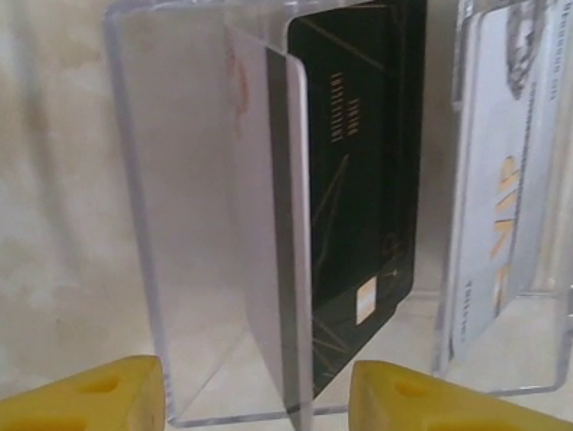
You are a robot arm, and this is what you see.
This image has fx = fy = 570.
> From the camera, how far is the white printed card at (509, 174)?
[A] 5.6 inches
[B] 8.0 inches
A
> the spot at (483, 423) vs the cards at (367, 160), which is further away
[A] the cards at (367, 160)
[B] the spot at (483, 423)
A
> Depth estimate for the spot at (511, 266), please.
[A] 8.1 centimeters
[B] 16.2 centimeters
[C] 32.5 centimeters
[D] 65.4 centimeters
B
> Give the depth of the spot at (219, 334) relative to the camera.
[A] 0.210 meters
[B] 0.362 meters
A
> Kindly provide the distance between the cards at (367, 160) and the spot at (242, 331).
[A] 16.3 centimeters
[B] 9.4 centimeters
B
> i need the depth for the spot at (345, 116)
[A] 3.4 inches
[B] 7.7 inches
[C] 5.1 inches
C
